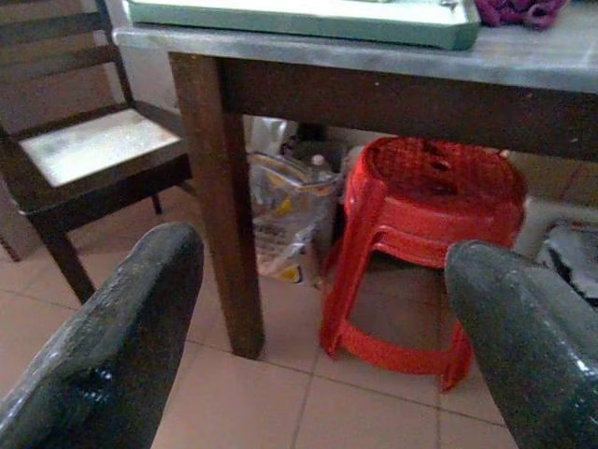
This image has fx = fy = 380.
Is the point at (434, 40) in excess of 15cm from the lens? (yes/no) yes
How much distance separates the camera from the point at (328, 50)? about 36cm
What depth does the camera see the point at (503, 54) at? about 35cm
Is the point at (360, 122) less than 80cm out from the lens? (yes/no) yes
Any idea how far the point at (434, 40) is from the point at (202, 152)? about 32cm
Give the depth of the point at (202, 152) relative to the camera. about 52cm
